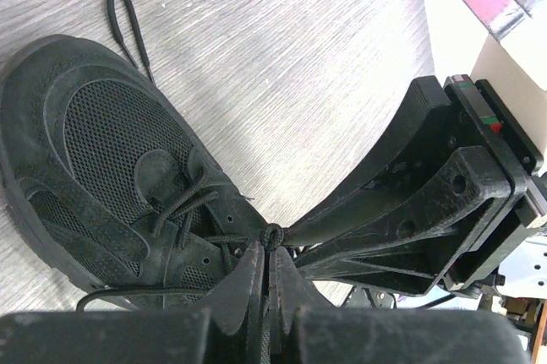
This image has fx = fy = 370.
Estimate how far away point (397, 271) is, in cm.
19.0
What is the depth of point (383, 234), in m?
0.17
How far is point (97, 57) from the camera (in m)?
0.16
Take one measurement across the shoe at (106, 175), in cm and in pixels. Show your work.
True span ~ 10.7 cm
Endpoints: (27, 242), (180, 115)
Span in the image = sqrt((180 - 27)**2 + (242 - 115)**2) = 199 px
